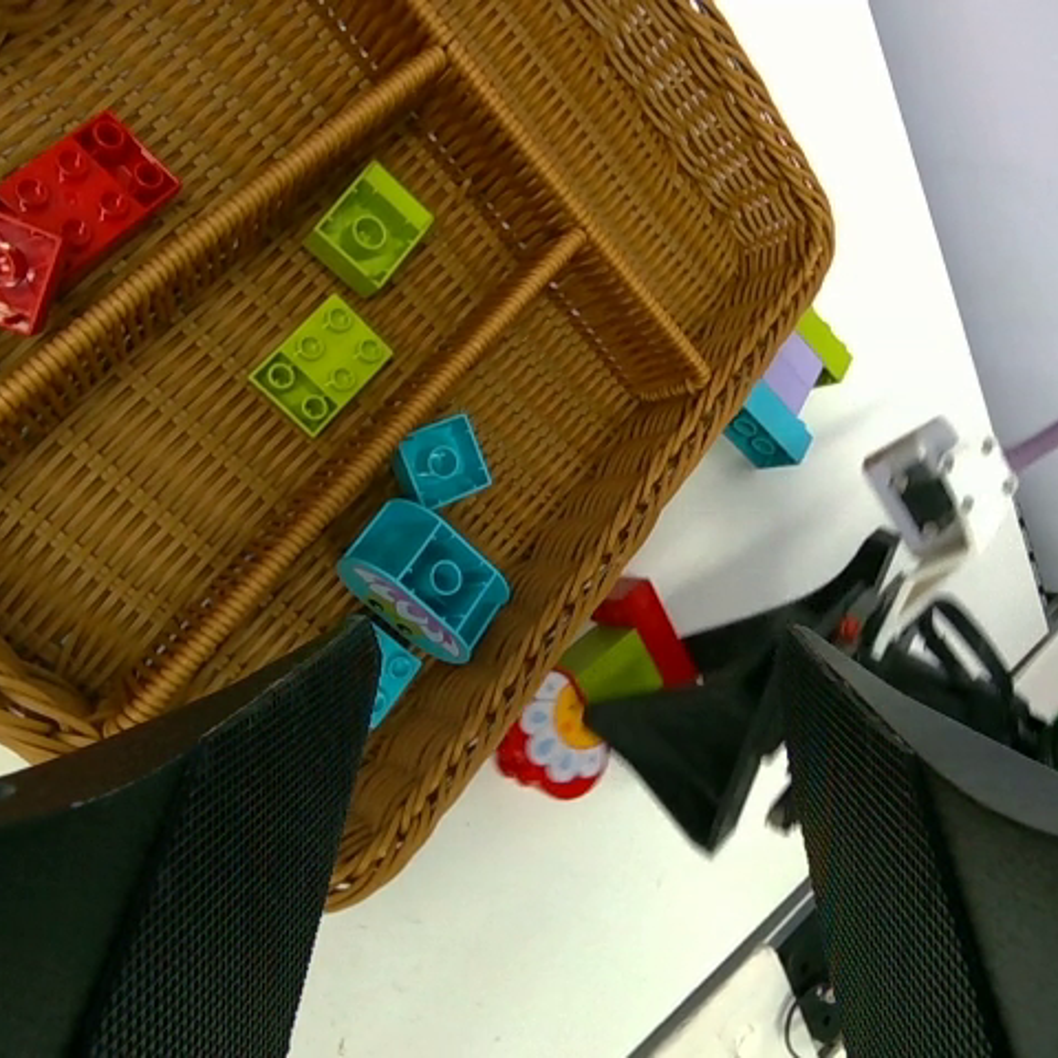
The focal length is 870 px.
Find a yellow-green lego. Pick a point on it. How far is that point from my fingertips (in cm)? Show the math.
Where the fingertips would meet: at (573, 637), depth ≈ 14.9 cm
Yellow-green lego: at (333, 353), depth ≈ 32.7 cm
Forward = object depth - fingertip depth = 32.7 - 14.9 = 17.8 cm
Right of the fingertips ≈ -9.8 cm
Down from the fingertips ≈ -8.6 cm
Total distance = sqrt(forward^2 + right^2 + down^2) = sqrt(17.8^2 + (-9.8)^2 + (-8.6)^2) = 22.1 cm
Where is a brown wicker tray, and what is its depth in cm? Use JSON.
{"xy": [128, 534], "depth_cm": 30.4}
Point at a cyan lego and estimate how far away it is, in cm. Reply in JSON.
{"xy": [770, 435], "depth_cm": 45.4}
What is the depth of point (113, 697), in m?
0.28
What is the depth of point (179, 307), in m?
0.31
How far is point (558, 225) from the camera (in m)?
0.36
